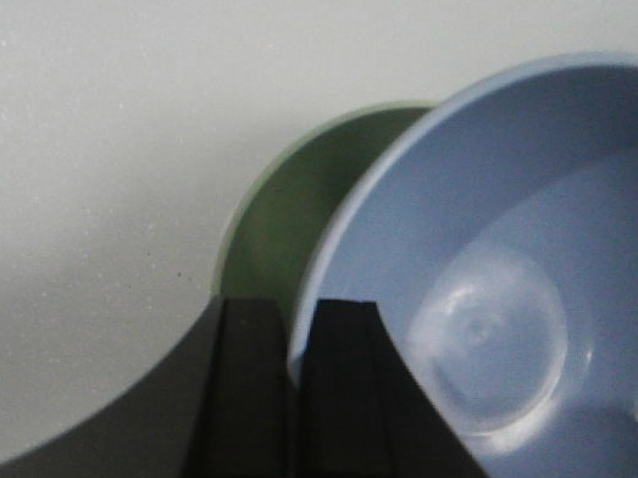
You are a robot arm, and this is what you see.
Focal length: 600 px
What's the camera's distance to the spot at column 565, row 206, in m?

0.161 m or so.

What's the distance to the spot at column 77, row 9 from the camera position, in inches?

Roughly 8.8 in from the viewpoint.

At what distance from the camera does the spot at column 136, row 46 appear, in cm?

It's 22.8 cm away.

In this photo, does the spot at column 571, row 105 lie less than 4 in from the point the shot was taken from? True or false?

false

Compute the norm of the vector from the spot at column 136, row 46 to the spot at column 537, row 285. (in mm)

Estimated: 168 mm.

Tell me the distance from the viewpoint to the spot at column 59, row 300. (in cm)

22.1 cm, roughly.

